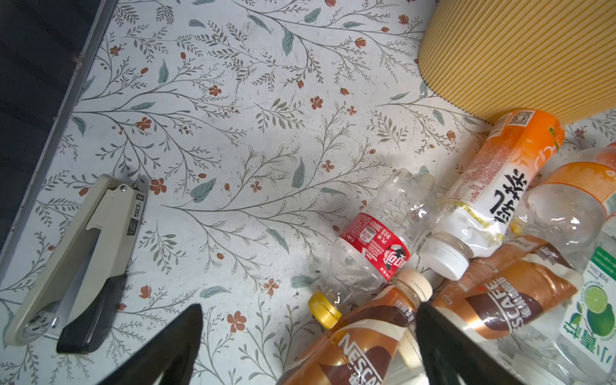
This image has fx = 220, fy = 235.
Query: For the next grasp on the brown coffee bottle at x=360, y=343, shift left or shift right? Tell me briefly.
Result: Should be right.
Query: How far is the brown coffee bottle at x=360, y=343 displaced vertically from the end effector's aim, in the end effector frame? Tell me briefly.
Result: A correction of 0.095 m down.
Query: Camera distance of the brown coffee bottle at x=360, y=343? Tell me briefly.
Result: I'd say 0.177 m.
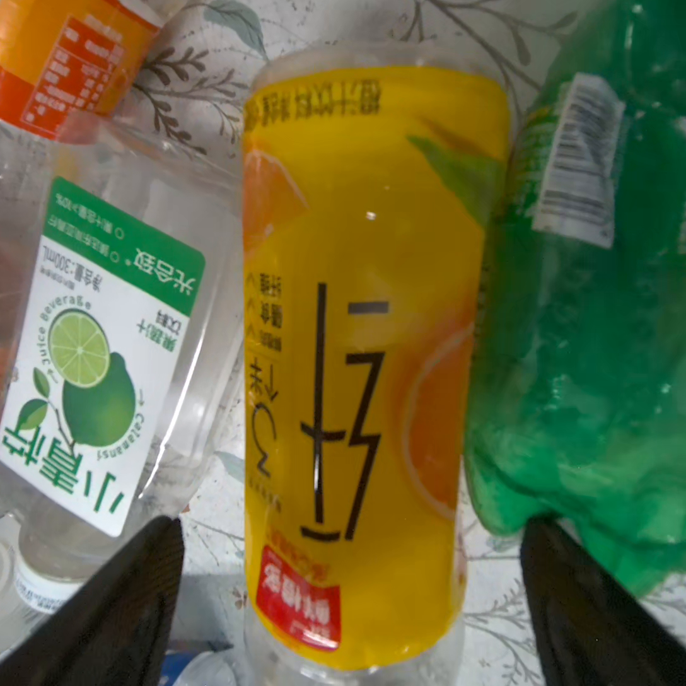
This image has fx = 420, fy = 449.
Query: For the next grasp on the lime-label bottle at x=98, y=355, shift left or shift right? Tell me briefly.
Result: Should be left.
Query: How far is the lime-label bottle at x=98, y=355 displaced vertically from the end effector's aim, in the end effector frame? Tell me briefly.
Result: A correction of 0.016 m up.
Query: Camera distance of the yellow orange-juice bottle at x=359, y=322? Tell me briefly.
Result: I'd say 0.084 m.
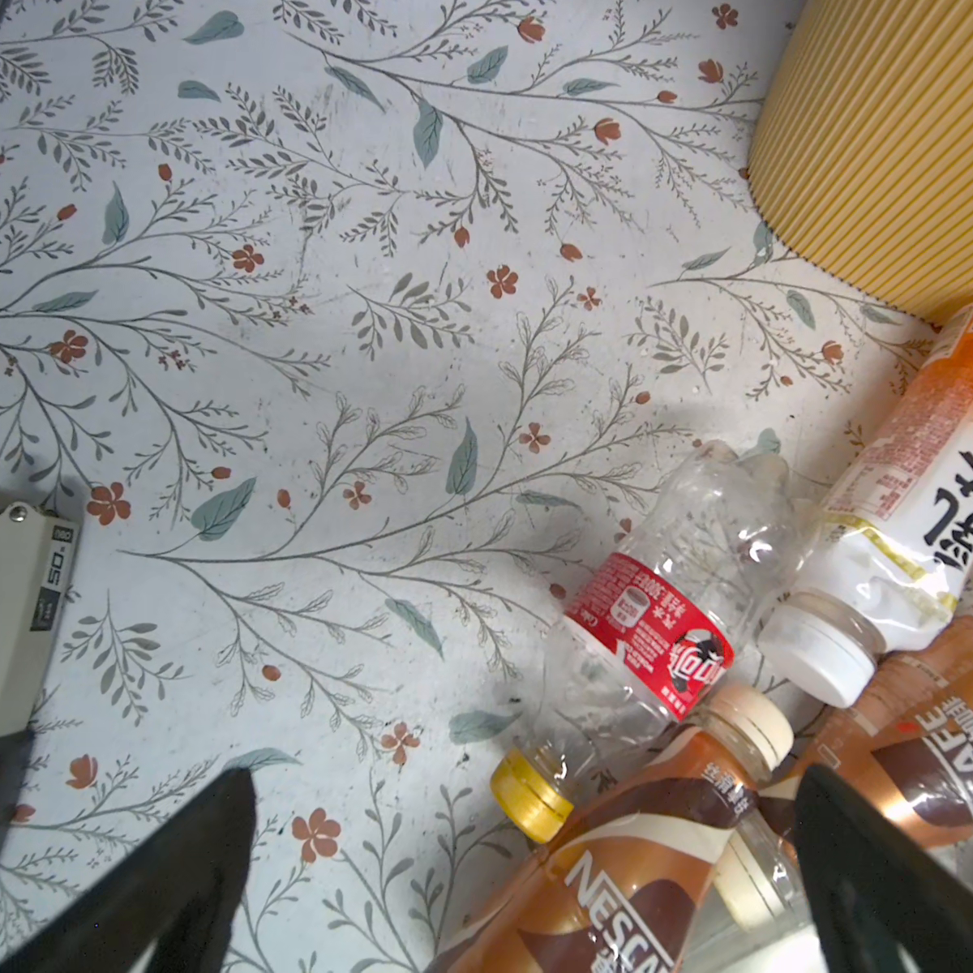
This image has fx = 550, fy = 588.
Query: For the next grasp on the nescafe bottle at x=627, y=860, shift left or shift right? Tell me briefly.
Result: Should be right.
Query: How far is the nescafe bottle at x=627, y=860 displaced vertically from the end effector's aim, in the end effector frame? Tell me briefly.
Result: A correction of 0.102 m down.
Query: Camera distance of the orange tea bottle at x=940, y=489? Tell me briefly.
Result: I'd say 0.215 m.
